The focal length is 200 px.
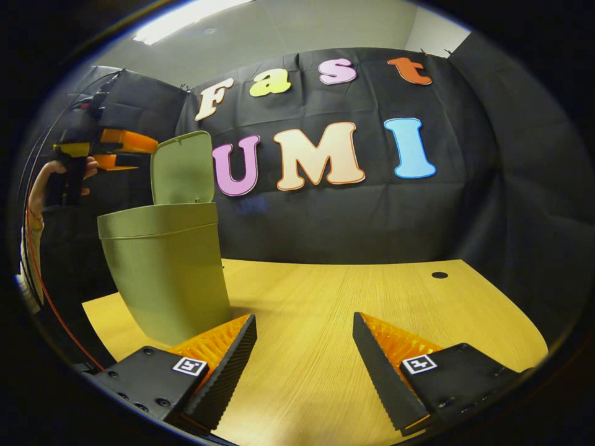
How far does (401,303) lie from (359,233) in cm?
39.4

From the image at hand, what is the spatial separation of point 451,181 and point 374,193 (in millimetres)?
342

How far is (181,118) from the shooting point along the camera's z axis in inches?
43.28

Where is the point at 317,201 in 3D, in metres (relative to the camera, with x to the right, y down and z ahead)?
(0.081, -0.102, 0.819)

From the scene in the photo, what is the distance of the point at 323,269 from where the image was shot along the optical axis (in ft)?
2.525

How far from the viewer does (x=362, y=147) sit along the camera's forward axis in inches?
28.21

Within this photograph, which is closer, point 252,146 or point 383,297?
point 383,297

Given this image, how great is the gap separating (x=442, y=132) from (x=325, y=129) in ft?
1.719

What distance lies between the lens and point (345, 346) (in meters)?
0.299

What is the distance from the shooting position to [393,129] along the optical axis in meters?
0.653

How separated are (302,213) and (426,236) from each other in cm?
53.4

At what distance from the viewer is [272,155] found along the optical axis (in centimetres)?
87.8

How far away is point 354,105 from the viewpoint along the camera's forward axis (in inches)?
27.97

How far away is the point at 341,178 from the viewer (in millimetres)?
765

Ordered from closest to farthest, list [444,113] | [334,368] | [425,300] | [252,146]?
1. [334,368]
2. [425,300]
3. [444,113]
4. [252,146]

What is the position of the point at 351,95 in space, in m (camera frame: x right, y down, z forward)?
(0.238, -0.682, 0.711)

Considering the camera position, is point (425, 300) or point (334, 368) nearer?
point (334, 368)
